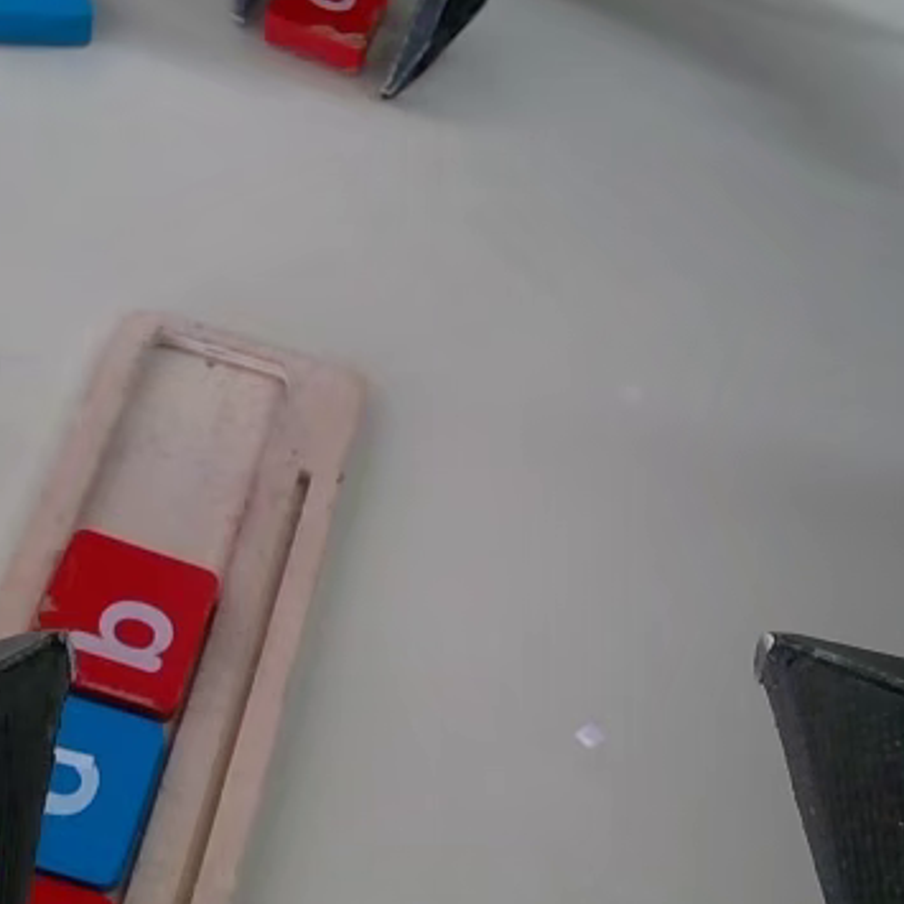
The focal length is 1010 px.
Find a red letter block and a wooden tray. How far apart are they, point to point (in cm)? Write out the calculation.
Red letter block: at (131, 604), depth ≈ 19.6 cm
Wooden tray: at (204, 452), depth ≈ 21.8 cm
Gap in the image plane ≈ 3.5 cm
Depth gap = 21.8 - 19.6 = 2.2 cm
Total distance = √(gap in the image plane² + depth gap²) = √(3.5² + 2.2²) = 4.1 cm
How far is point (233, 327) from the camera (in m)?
0.234
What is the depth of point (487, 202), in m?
0.271
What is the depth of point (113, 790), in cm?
18.0
